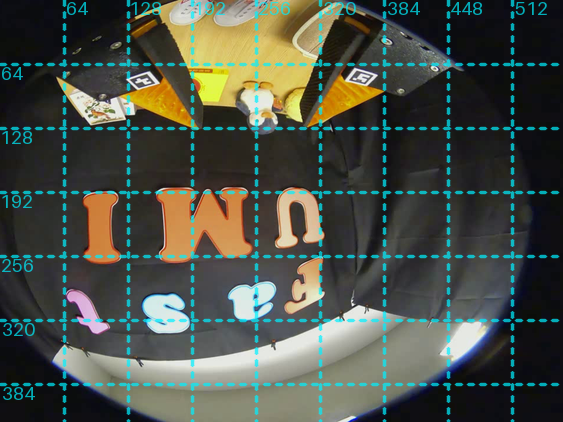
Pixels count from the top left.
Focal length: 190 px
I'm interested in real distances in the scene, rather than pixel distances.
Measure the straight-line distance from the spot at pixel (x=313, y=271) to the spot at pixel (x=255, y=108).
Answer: about 95.2 cm
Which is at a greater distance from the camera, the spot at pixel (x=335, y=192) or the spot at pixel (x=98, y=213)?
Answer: the spot at pixel (x=335, y=192)
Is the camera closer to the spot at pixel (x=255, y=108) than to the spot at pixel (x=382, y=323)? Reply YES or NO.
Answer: YES
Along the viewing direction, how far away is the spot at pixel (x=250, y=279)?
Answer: about 80.9 cm
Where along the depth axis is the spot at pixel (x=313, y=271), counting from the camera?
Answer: about 103.0 cm
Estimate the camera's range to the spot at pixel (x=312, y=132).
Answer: about 108.8 cm
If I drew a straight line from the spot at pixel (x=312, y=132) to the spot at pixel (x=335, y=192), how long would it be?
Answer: about 44.1 cm
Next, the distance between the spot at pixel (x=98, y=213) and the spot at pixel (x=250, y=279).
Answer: about 71.2 cm
